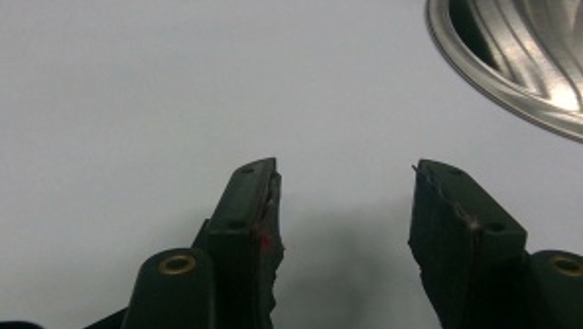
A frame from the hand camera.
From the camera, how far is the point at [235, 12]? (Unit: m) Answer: 0.192
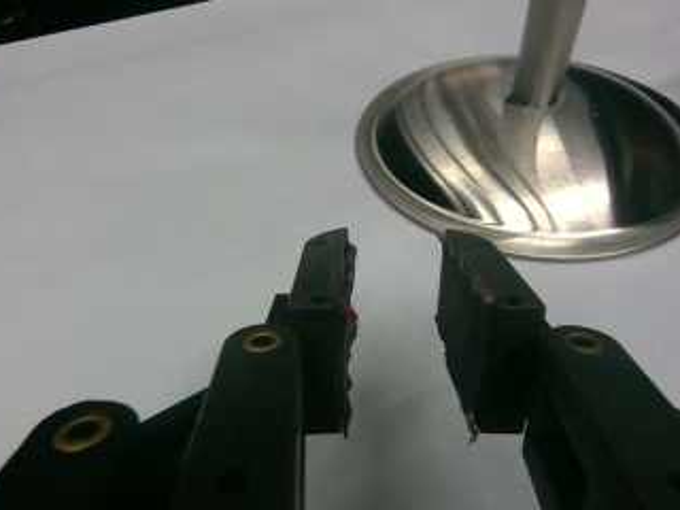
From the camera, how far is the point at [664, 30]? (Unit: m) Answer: 0.254
